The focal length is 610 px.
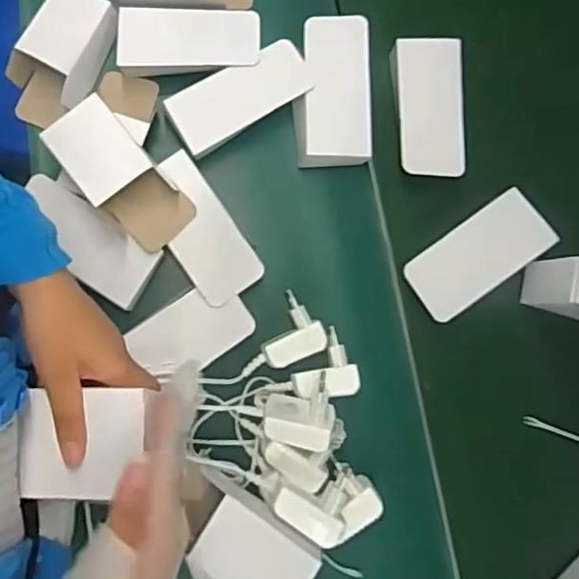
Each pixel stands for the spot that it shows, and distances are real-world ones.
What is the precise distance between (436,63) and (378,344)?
0.286 meters

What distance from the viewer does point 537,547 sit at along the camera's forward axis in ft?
2.209

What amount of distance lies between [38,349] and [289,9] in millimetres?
462

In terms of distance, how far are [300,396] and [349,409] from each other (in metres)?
0.055

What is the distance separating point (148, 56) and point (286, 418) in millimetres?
362

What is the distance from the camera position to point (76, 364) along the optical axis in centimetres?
40.1

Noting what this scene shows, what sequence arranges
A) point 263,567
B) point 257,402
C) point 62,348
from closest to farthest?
point 62,348
point 263,567
point 257,402

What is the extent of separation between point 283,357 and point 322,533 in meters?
0.139

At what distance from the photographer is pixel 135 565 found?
1.129 feet

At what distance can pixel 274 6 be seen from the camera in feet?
2.104

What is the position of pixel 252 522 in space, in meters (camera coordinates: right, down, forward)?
(-0.033, 0.177, 0.529)

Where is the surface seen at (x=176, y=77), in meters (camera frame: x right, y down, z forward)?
(-0.120, -0.224, 0.603)

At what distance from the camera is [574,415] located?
2.073 feet

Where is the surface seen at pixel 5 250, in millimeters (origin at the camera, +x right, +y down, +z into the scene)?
(-179, -25, 367)

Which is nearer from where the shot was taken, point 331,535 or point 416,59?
point 331,535

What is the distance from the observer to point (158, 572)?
1.170 feet

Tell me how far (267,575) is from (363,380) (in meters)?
0.179

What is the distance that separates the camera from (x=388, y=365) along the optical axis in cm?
60.6

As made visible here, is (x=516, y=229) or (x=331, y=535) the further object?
(x=516, y=229)

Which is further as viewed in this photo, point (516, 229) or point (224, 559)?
point (516, 229)

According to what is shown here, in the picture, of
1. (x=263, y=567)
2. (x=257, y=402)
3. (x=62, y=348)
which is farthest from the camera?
(x=257, y=402)

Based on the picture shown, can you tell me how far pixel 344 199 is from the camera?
622 mm

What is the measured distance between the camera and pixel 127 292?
55.7 centimetres
